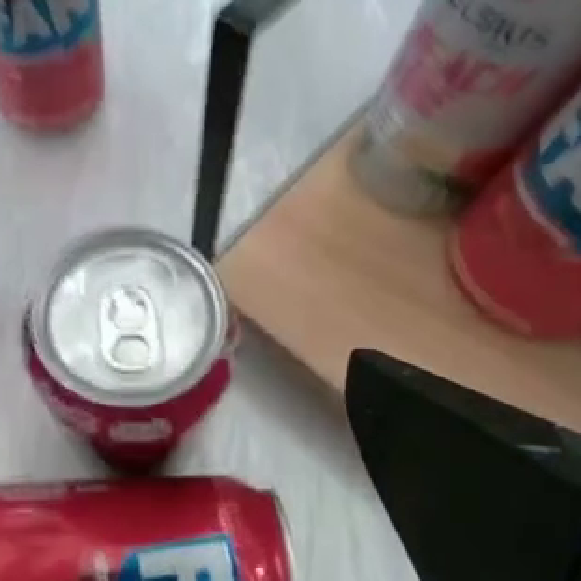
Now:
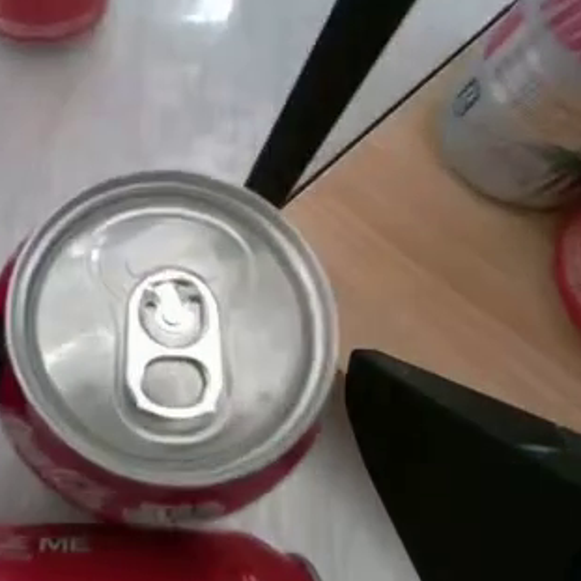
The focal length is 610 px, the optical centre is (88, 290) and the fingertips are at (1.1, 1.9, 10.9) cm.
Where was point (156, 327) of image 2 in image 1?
[118, 320]
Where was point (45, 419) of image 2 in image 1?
[58, 380]
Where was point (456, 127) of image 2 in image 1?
[365, 163]
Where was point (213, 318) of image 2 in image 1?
[152, 312]
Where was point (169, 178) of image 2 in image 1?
[122, 233]
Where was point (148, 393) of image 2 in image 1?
[116, 358]
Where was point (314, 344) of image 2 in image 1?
[215, 321]
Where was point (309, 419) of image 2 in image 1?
[212, 358]
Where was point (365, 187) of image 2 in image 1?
[303, 212]
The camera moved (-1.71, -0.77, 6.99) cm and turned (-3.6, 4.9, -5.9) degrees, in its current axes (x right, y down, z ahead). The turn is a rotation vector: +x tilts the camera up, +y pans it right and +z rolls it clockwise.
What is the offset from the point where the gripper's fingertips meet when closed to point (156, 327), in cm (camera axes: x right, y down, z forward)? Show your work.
Same point in image 1: (118, 320)
Lens distortion: small
Without the rotation = (118, 320) rotated by (3.6, -4.9, 5.9) degrees = (65, 282)
Disparity in x = 65 - 156 = -91 px
Pixels from centre = 65 - 88 = -23 px
Depth = (focal length * move right - pixels from centre * move ahead) / disparity = (610 * (-1.71) - (-23) * 6.99) / (-91) = (-1043.1 - (-160.77)) / (-91) = -882.33 / (-91) = 9.7 cm
Right of the camera = (x - centre x) * depth / focal length = (156 - 88) * 9.7 / 610 = 1.1 cm
Down from the camera = (y - centre y) * depth / focal length = (327 - 290) * 9.7 / 610 = 0.6 cm
From the fingertips = (right, down, depth) - fingertips = (1.1, 0.6, 9.7) - (1.1, 1.9, 10.9) = (0.0, -1.3, -1.2) cm
Is that point where the fingertips would close? maybe
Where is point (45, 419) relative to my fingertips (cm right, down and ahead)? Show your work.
Same point in image 1: (58, 380)
Lens distortion: small
Without the rotation = (58, 380) rotated by (3.6, -4.9, 5.9) degrees = (-1, 336)
Disparity in y = 336 - 419 = -83 px
Pixels from centre = 336 - 290 = 46 px
Depth = (focal length * move down - pixels from centre * move ahead) / disparity = (610 * (-0.77) - 46 * 6.99) / (-83) = (-469.7 - 321.54) / (-83) = -791.24 / (-83) = 9.5 cm
Right of the camera = (x - centre x) * depth / focal length = (45 - 88) * 9.5 / 610 = -0.7 cm
Down from the camera = (y - centre y) * depth / focal length = (419 - 290) * 9.5 / 610 = 2.0 cm
From the fingertips = (right, down, depth) - fingertips = (-0.7, 2.0, 9.5) - (1.1, 1.9, 10.9) = (-1.8, 0.1, -1.4) cm
Is that point where the fingertips would close? yes
